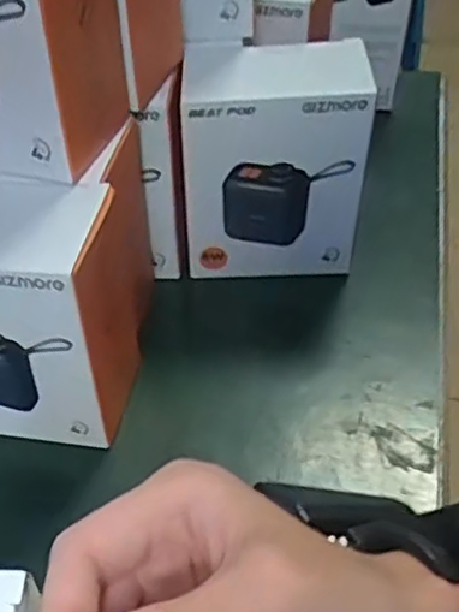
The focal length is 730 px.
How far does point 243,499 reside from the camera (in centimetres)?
20.2

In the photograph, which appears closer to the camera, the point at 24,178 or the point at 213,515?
the point at 213,515

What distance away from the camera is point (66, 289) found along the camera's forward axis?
0.294 metres

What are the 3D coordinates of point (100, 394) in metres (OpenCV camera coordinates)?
(-0.061, 0.042, 0.337)

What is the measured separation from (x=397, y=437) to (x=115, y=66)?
220 mm

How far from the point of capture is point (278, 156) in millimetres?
407

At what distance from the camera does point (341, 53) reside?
0.429 meters

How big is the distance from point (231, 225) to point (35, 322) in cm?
16.1

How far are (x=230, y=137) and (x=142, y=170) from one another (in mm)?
50

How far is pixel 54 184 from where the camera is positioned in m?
0.334

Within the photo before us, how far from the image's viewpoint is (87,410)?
13.52 inches

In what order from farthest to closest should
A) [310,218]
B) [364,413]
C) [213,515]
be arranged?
[310,218]
[364,413]
[213,515]

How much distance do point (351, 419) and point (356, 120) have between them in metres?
0.150

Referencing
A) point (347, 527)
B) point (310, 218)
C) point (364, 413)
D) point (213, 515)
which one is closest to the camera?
point (213, 515)

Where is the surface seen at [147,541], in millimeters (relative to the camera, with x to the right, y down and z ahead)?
(-22, 64, 191)

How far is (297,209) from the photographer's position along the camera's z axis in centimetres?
43.1

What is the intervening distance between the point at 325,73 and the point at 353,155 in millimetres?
57

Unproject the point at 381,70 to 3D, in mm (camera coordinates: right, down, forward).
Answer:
(110, -170, 589)

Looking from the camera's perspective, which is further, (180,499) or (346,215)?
(346,215)

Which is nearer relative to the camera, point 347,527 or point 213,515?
point 213,515

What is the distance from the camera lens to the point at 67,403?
0.342 metres

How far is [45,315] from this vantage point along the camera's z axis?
0.305 meters

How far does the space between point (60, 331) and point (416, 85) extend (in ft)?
1.348
